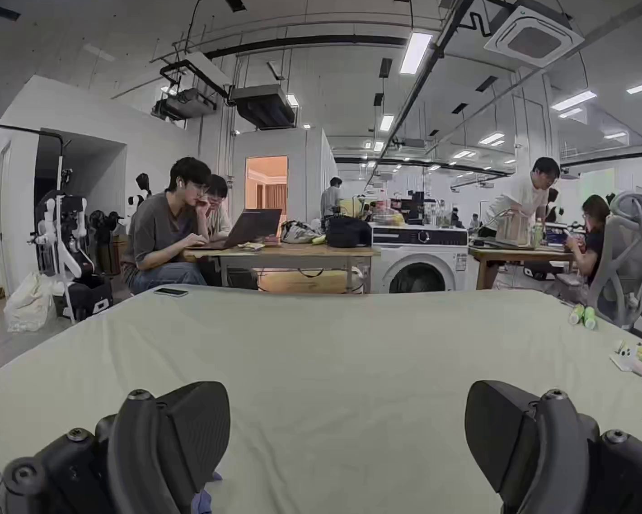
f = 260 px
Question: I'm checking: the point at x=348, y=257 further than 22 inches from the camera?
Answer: yes

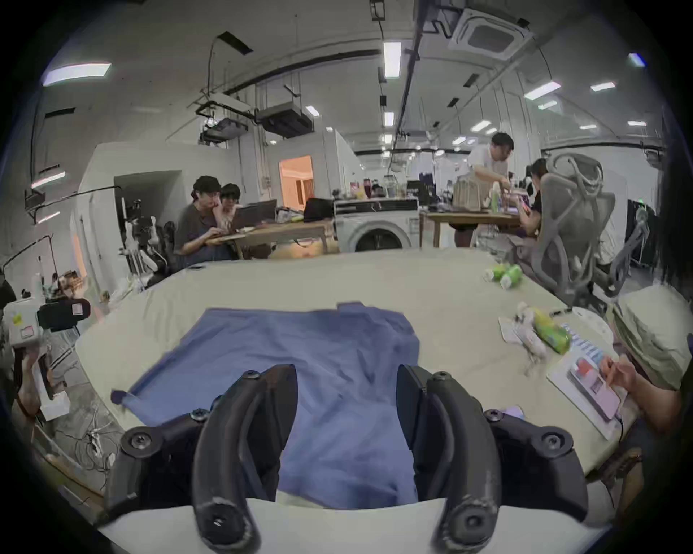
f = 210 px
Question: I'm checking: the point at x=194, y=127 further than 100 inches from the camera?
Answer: yes

